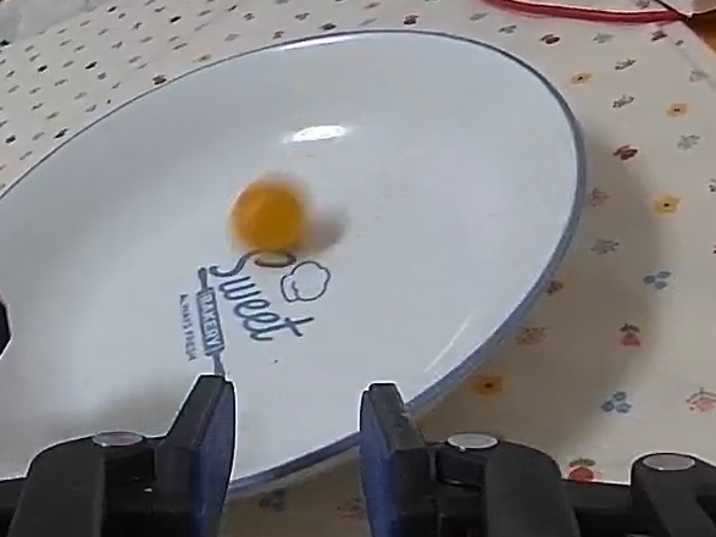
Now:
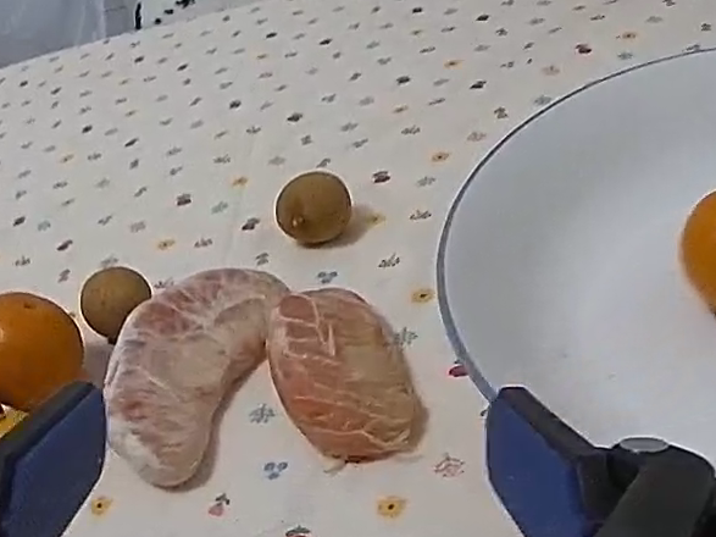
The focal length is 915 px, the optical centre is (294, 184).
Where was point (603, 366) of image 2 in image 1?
[80, 378]
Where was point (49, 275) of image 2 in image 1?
out of view
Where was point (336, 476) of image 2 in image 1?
out of view
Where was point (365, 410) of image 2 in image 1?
out of view
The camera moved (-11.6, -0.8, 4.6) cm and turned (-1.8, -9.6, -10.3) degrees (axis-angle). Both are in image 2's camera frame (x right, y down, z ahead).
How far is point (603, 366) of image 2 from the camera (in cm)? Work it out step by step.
Same point in image 1: (80, 378)
Lens distortion: too large to triangulate
Depth by eye ≈ 24.4 cm
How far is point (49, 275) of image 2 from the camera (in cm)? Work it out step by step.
Same point in image 1: out of view, so can't triangulate
Depth by eye ≈ 37.9 cm
